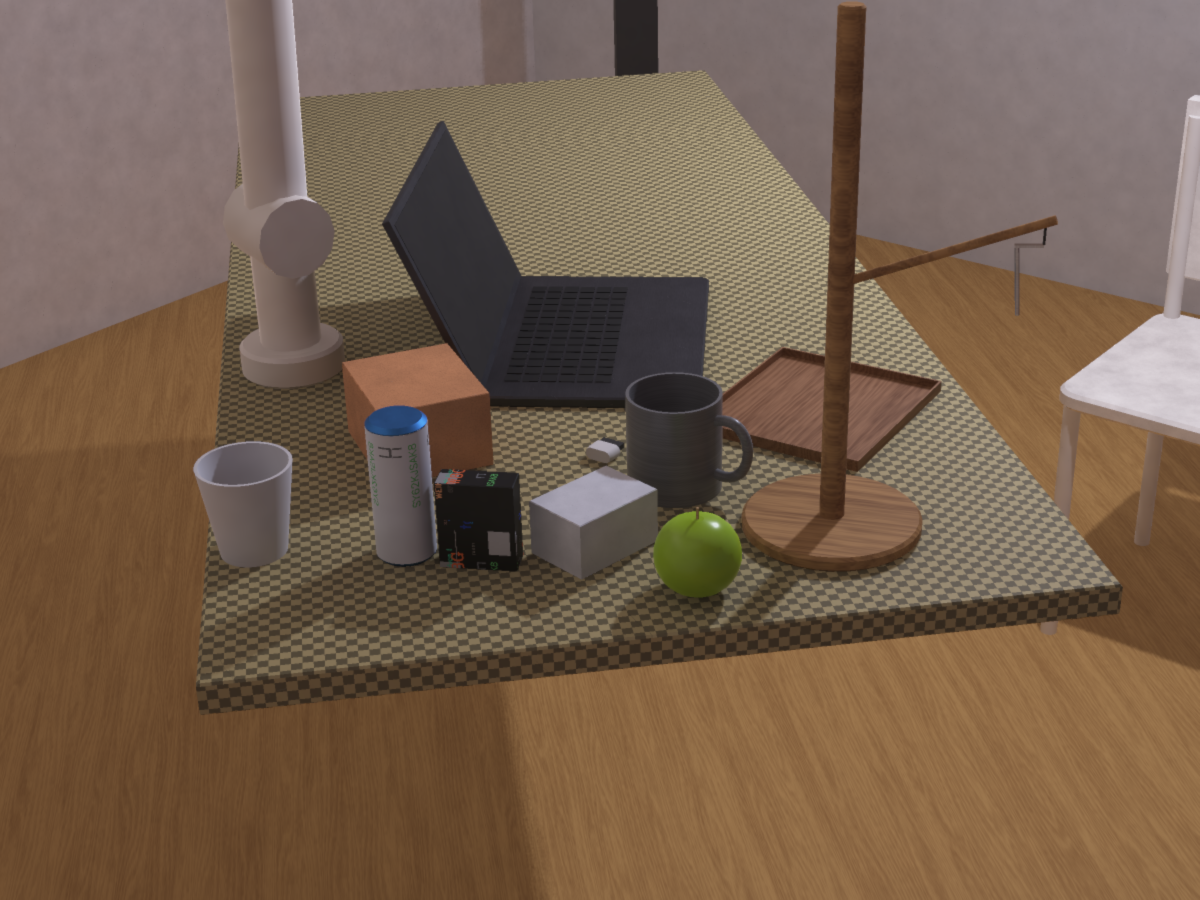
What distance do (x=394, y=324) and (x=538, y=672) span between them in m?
0.698

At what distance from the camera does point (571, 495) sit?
1.540 m

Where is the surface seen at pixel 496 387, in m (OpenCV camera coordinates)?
(-0.107, -0.065, 1.838)

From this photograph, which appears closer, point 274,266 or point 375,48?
point 274,266

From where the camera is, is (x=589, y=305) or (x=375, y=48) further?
(x=375, y=48)

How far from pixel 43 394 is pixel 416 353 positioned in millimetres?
2527

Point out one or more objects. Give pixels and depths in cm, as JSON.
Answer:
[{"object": "mug", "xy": [680, 438], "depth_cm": 159.2}, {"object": "can", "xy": [401, 485], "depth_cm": 150.2}]

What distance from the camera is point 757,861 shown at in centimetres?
255.4

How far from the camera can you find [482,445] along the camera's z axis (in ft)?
5.562

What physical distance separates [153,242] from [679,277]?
263.9cm

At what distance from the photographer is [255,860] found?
8.474ft

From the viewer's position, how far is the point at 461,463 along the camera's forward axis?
66.72 inches

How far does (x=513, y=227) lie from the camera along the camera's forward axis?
2303 millimetres

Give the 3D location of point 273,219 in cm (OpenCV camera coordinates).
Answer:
(-32.9, -23.3, 179.0)

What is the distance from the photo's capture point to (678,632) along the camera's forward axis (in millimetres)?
1440

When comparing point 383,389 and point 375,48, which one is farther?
point 375,48

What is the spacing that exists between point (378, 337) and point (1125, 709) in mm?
1501

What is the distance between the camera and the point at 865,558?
59.53 inches
